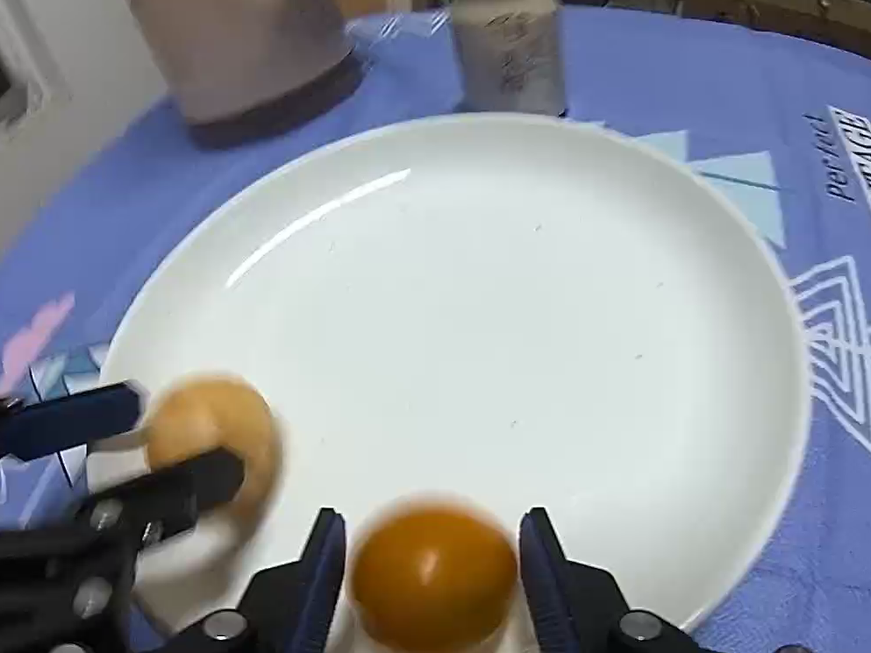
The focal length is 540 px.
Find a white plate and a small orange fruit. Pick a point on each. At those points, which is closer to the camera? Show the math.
White plate: at (514, 315), depth ≈ 20.2 cm
Small orange fruit: at (436, 571), depth ≈ 10.8 cm
Compare the depths: 10.8 < 20.2
Answer: small orange fruit
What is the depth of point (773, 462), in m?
0.12
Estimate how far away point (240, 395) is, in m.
0.16
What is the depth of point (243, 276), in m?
0.24
